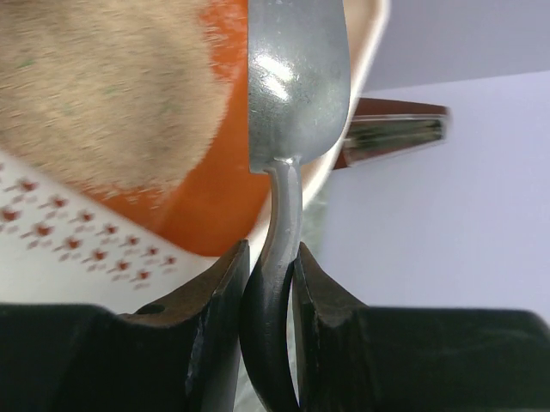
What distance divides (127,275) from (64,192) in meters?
0.059

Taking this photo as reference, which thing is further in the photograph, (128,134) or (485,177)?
(485,177)

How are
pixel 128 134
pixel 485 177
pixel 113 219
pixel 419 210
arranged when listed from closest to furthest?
1. pixel 113 219
2. pixel 128 134
3. pixel 485 177
4. pixel 419 210

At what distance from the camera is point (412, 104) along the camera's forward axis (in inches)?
18.63

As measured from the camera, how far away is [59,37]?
236mm

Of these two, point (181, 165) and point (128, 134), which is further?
point (181, 165)

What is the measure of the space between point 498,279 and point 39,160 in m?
0.556

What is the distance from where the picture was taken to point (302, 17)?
115 millimetres

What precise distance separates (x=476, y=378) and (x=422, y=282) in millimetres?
554

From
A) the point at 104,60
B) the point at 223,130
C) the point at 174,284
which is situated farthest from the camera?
the point at 223,130

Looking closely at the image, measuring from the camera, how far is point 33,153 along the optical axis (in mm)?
240

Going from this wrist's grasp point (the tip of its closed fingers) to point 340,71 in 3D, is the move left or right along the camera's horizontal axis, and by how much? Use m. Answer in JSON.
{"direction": "right", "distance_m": 0.028}

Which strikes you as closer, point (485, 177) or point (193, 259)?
point (193, 259)

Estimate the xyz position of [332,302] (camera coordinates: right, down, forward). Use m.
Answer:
(0.012, 0.023, 0.079)

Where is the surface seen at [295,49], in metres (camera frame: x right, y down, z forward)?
(0.005, -0.054, 0.117)

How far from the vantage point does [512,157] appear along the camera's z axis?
49.1 cm

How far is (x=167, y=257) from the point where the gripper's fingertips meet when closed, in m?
0.106

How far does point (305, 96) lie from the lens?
12.3 cm

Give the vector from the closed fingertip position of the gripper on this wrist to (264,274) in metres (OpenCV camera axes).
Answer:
(0.000, 0.005, -0.035)

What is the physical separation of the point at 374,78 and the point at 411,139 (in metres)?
0.199

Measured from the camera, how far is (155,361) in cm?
4.4

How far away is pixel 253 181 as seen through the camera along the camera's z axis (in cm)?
30.9

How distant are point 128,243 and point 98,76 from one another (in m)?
0.144

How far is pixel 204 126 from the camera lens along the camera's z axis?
0.359 metres

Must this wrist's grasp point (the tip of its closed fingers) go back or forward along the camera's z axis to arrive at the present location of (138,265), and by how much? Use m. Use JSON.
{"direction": "forward", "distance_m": 0.058}

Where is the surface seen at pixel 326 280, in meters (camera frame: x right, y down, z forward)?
(0.013, 0.021, 0.095)

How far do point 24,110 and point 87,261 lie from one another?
0.419ft
